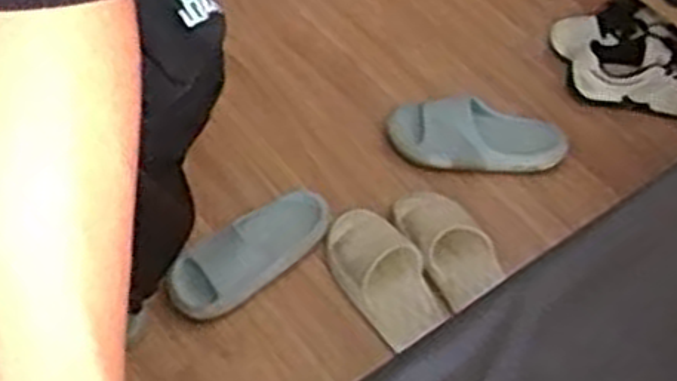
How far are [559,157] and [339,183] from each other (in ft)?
1.076

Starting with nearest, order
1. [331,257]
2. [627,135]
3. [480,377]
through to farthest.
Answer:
[480,377] → [331,257] → [627,135]

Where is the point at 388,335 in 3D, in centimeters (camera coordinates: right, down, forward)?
(6.6, 19.5, 142.7)

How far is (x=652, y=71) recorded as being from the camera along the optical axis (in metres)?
1.626

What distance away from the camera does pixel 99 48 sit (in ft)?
1.204

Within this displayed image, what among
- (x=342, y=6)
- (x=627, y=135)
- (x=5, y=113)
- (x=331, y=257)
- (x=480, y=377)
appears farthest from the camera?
(x=342, y=6)

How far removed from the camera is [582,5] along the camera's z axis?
1760 millimetres

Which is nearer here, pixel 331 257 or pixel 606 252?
pixel 606 252

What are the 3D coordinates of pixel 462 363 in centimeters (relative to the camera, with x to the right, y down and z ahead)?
(11.0, 15.5, 95.4)

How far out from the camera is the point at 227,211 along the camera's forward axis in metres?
1.587

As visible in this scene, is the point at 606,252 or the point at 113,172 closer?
the point at 113,172

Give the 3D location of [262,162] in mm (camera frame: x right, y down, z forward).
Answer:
(-118, -44, 1625)

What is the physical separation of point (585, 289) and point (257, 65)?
90.3 cm

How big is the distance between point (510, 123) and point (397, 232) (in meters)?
0.258

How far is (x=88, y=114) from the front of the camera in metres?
0.364

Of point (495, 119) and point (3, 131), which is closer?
point (3, 131)

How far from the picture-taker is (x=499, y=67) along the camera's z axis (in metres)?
1.775

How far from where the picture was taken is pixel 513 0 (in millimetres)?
1859

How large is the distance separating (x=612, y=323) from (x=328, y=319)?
1.722ft

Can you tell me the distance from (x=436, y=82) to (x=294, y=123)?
9.64 inches

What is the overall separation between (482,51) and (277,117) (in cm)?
37.3

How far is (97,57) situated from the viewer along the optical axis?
1.200ft

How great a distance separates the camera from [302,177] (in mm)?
1617
